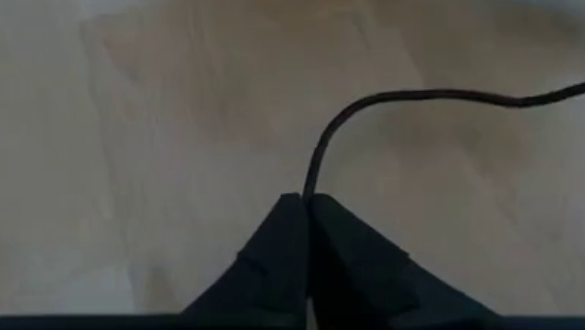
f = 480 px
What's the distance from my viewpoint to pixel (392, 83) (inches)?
5.2 in

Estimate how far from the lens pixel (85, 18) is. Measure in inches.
5.6 in

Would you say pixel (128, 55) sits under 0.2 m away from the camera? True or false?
true

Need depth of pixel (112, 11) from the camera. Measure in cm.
14.3 cm

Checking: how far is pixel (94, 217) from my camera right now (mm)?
117 mm

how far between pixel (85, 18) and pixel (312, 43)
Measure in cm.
7.1 cm

